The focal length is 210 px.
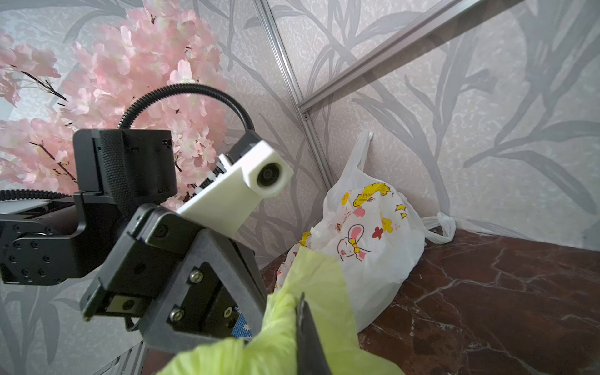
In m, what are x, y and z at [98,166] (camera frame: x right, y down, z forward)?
(-0.156, -0.017, 0.169)

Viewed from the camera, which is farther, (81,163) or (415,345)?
(415,345)

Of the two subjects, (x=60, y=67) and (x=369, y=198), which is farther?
(x=60, y=67)

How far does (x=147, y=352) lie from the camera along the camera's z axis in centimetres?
54.2

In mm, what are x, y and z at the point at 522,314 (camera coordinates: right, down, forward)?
(300, 153, 274)

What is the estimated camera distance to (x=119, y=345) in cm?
57.8

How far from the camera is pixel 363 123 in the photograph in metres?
0.593

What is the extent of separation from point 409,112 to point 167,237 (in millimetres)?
519

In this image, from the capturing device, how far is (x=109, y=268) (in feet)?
0.383

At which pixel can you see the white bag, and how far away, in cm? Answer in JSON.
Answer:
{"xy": [373, 247], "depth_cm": 33.3}

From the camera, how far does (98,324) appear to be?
1.828 feet

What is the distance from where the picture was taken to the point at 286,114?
30.16 inches

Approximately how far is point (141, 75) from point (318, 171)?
619 millimetres

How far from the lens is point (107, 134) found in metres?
0.150

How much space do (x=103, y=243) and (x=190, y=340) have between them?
138mm

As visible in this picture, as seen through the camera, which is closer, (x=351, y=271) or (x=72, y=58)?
(x=351, y=271)

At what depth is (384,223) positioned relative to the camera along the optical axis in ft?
1.191

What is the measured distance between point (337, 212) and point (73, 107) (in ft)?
1.616
